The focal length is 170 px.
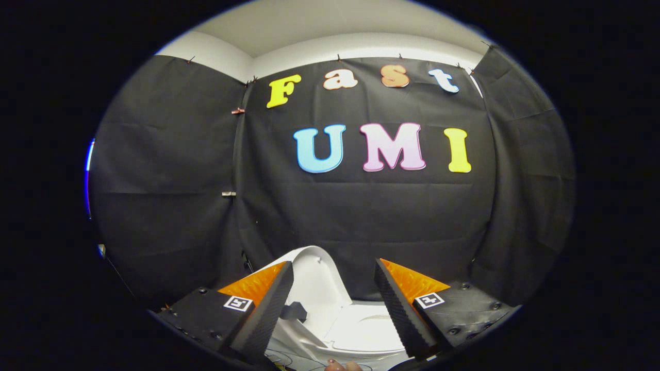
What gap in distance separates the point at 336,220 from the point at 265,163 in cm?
64.1

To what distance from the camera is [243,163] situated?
1.117 metres

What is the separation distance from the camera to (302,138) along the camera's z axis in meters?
1.022

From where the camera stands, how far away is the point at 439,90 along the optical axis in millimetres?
813

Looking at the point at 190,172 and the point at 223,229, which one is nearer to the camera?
the point at 190,172

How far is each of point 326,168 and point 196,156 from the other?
866 mm

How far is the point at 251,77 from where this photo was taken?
1343 millimetres

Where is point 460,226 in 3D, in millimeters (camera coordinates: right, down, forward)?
(707, 221, 745)

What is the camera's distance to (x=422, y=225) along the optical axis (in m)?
0.804

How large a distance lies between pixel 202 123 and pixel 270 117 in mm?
555

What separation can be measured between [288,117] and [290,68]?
2.560ft

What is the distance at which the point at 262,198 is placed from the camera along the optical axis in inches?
41.66

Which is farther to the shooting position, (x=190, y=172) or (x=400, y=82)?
(x=400, y=82)

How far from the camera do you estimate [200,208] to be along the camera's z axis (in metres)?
0.803

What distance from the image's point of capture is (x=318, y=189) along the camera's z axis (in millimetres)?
955

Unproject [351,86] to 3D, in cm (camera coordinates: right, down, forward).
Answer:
(12.5, -88.3, 99.5)
